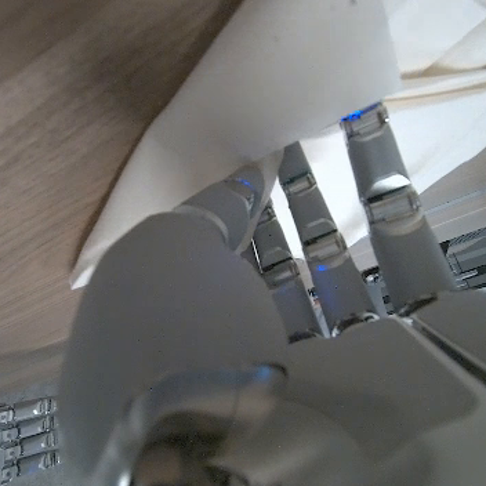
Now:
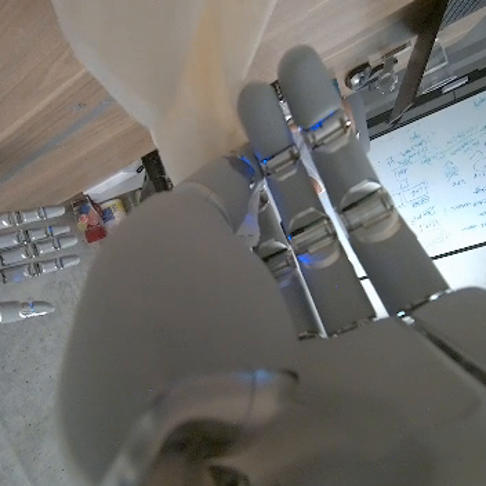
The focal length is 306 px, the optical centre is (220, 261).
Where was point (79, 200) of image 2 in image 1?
hidden
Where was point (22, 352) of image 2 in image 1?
out of view
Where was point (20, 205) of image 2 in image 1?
[46, 372]
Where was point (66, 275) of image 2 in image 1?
hidden
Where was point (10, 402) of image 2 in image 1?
out of view
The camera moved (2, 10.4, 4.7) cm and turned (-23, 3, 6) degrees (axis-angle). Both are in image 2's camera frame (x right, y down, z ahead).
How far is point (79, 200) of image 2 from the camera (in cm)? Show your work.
Same point in image 1: hidden, so can't triangulate
Depth ≈ 107.7 cm
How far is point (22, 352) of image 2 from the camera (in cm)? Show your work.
Same point in image 1: out of view, so can't triangulate
Depth ≈ 88.2 cm
